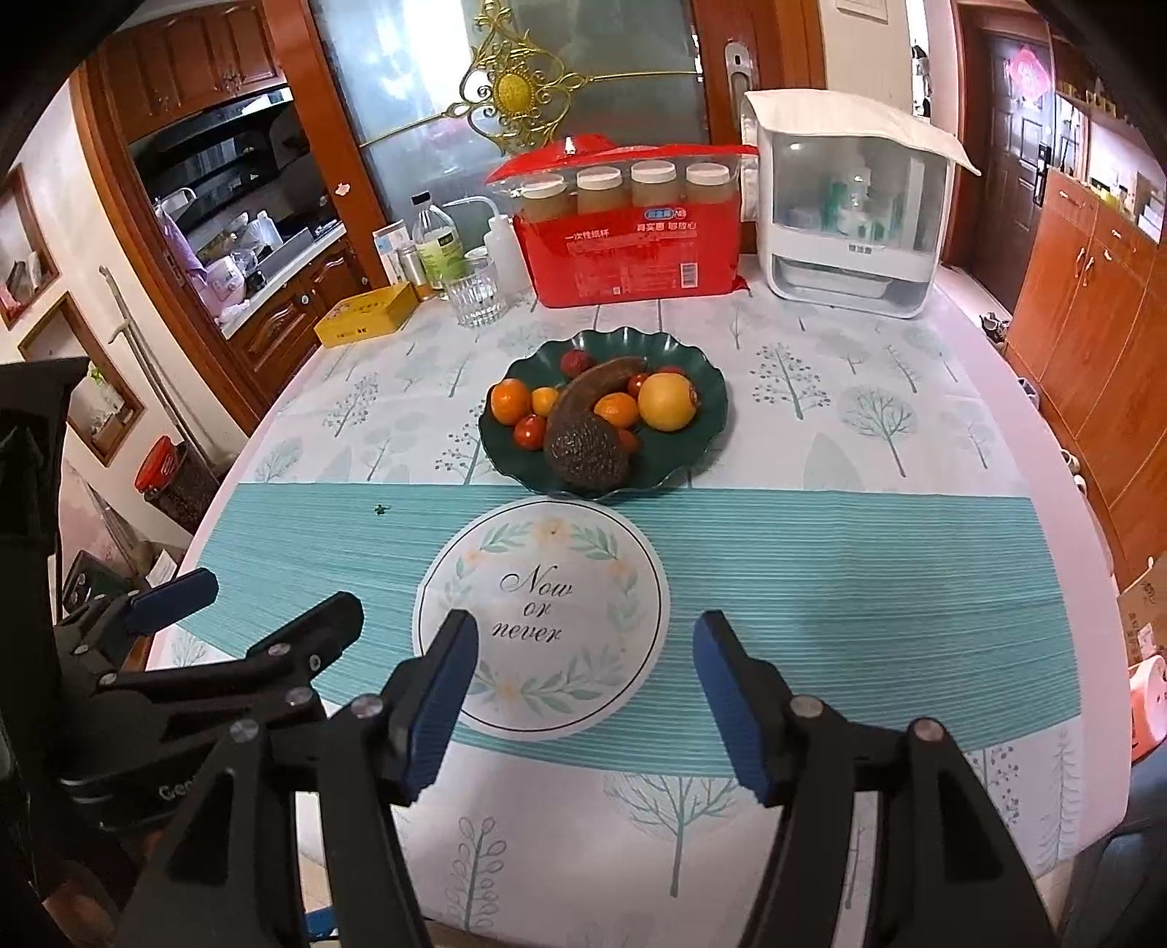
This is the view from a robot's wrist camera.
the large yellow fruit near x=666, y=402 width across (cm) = 5.2
